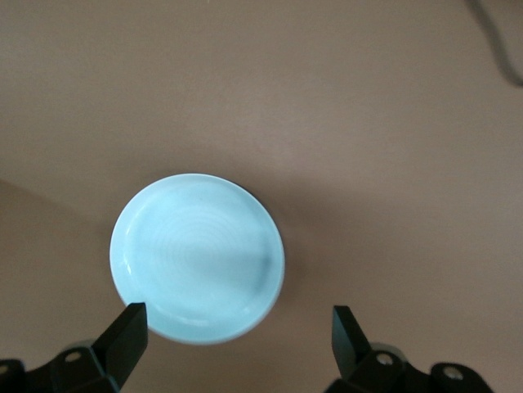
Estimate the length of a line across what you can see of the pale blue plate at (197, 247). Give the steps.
Actual span ~ 18.9 cm
Opposite edges: (134, 196), (261, 319)
Span in the image = sqrt((261 - 134)**2 + (319 - 196)**2) = 177 px
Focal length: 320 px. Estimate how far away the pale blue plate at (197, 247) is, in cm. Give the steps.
Depth = focal length * actual span / span in the image = 320 * 18.9 / 177 = 34.2 cm
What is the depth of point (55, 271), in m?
0.358
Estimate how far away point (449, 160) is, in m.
0.320
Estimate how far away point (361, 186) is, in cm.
32.7
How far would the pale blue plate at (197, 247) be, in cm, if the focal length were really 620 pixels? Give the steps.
Depth = focal length * actual span / span in the image = 620 * 18.9 / 177 = 66.2 cm
